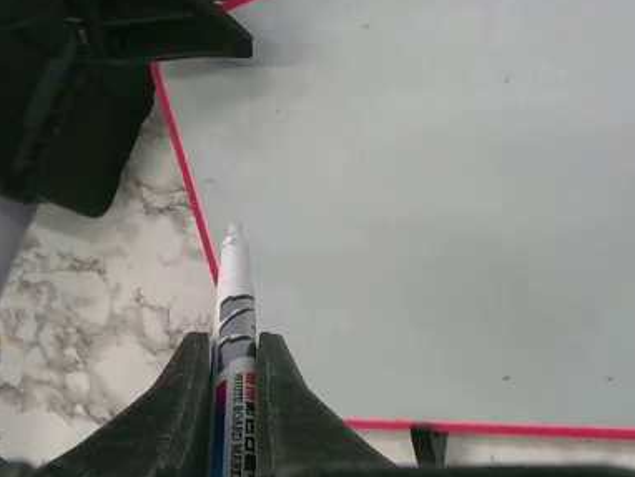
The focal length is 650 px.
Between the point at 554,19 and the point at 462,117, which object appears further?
the point at 462,117

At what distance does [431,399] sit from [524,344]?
0.072m

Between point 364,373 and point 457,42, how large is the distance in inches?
8.21

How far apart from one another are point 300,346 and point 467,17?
0.231 metres

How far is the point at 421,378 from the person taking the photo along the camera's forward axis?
404 millimetres

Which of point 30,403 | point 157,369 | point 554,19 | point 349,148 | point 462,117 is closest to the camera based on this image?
point 554,19

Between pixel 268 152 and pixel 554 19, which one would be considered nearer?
pixel 554 19

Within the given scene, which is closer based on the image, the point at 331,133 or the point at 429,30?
the point at 429,30

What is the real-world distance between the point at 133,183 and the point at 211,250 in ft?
0.929

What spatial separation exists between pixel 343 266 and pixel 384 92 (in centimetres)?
10.9

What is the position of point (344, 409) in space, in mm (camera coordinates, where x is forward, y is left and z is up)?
(439, -18, -115)

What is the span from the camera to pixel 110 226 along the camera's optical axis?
69.4 cm

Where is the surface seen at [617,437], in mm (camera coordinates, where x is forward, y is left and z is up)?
(354, -159, -106)

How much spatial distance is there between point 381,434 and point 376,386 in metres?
0.038

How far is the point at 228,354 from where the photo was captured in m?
0.129

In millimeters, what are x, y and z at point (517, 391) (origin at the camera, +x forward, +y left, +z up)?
(375, -113, -87)

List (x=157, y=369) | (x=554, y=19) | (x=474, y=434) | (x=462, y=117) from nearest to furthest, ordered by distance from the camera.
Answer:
(x=554, y=19) < (x=462, y=117) < (x=474, y=434) < (x=157, y=369)

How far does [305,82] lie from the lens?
376 mm

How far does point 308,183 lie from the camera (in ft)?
1.301

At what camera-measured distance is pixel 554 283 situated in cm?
34.8

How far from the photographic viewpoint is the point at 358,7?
349mm

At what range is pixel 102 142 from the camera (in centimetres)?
67.6

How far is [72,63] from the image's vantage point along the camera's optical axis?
62.6 cm
